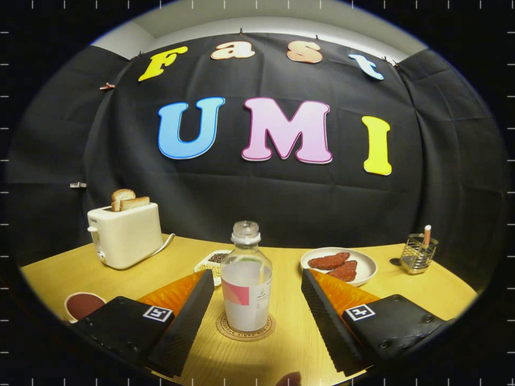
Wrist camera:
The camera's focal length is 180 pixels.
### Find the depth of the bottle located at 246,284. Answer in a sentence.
The camera is separated from the bottle located at 246,284 by 14.7 centimetres.

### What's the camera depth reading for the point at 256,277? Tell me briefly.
The point at 256,277 is at a depth of 15.0 centimetres.

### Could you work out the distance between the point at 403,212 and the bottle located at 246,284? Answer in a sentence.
The distance of the point at 403,212 from the bottle located at 246,284 is about 84.7 centimetres.

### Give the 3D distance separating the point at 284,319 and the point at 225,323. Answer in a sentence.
As the crow flies, the point at 284,319 to the point at 225,323 is 8.9 centimetres.

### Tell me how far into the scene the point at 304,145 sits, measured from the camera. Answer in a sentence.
From where the picture was taken, the point at 304,145 is about 63.0 centimetres away.

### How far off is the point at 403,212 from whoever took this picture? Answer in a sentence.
The range from the camera to the point at 403,212 is 62.0 centimetres.

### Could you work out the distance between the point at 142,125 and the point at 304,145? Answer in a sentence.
A straight line from the point at 142,125 to the point at 304,145 would be 78.3 centimetres long.

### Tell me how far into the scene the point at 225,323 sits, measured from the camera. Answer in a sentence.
The distance between the lens and the point at 225,323 is 18.5 centimetres.

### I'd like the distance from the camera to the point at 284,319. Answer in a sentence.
The camera sees the point at 284,319 at a depth of 19.3 centimetres.

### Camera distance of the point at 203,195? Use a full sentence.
The distance from the camera to the point at 203,195 comes out to 68.5 centimetres.

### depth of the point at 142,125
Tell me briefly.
The point at 142,125 sits 68.6 centimetres from the camera.

